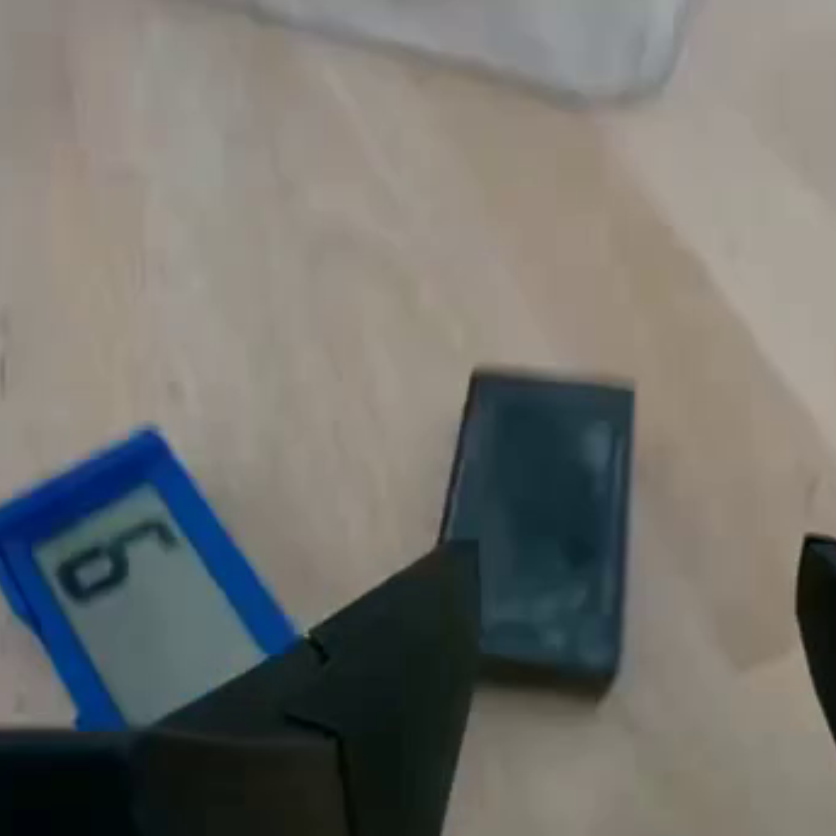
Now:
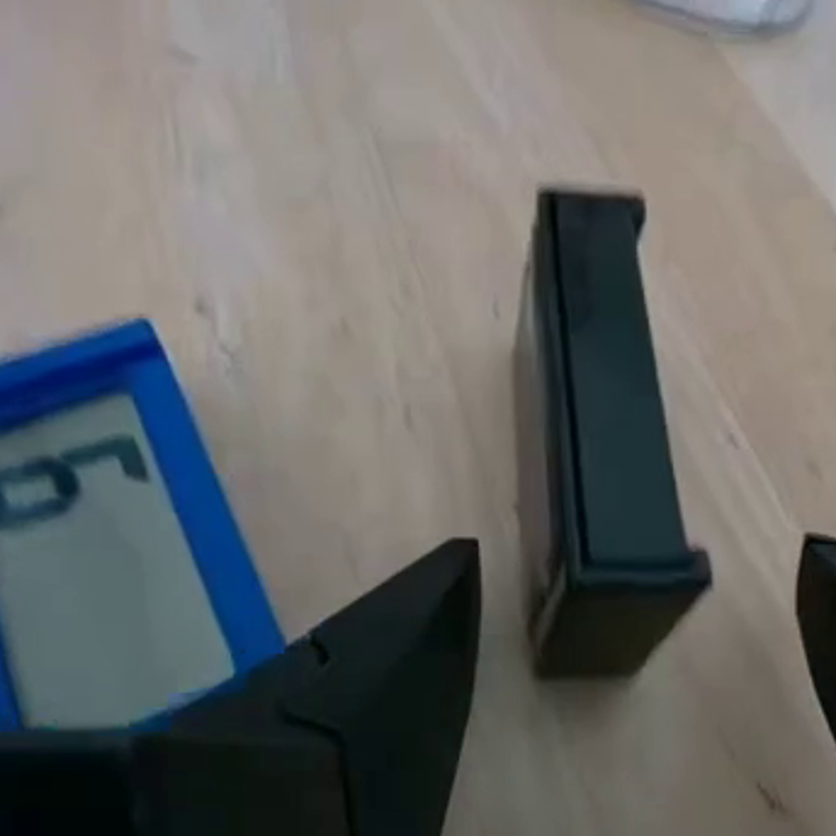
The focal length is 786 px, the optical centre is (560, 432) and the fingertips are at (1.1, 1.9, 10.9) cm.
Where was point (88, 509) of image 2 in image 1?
[137, 575]
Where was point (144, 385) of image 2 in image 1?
[161, 478]
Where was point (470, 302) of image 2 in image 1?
[387, 361]
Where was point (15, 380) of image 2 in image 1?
[67, 491]
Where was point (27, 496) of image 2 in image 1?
[92, 574]
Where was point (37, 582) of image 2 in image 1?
[114, 638]
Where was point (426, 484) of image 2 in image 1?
[363, 509]
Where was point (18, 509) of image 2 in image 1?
[88, 585]
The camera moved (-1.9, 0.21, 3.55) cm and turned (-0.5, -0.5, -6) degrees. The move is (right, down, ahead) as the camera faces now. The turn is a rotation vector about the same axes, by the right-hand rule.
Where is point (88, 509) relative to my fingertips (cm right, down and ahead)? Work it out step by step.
Match in image 1: (137, 575)
Lens distortion: too large to triangulate
Depth ≈ 9.8 cm
Right of the camera = (x - centre x) × depth / focal length = (88 - 560) × 9.8 / 786 = -5.9 cm
Down from the camera = (y - centre y) × depth / focal length = (509 - 432) × 9.8 / 786 = 1.0 cm
Offset = (right, down, depth) - fingertips = (-5.9, 1.0, 9.8) - (1.1, 1.9, 10.9) = (-7.0, -0.9, -1.1) cm
Between the fingers? no
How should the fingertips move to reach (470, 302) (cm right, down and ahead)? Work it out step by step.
Match in image 1: (387, 361)
Lens distortion: small
With the camera's turn undone = (387, 361) rotated by (0.5, 0.5, 6) degrees = (403, 337)
Parallax in x = 403 - 470 = -67 px
Pixels from centre = 403 - 560 = -157 px
Depth = (focal length × move right - pixels from centre × move ahead) / parallax = (786 × (-1.9) - (-157) × 3.55) / (-67) = (-1493.4 - (-557.35)) / (-67) = -936.05 / (-67) = 14.0 cm
Right of the camera = (x - centre x) × depth / focal length = (470 - 560) × 14.0 / 786 = -1.6 cm
Down from the camera = (y - centre y) × depth / focal length = (302 - 432) × 14.0 / 786 = -2.3 cm
Offset = (right, down, depth) - fingertips = (-1.6, -2.3, 14.0) - (1.1, 1.9, 10.9) = (-2.7, -4.2, 3.1) cm
Between the fingers? no
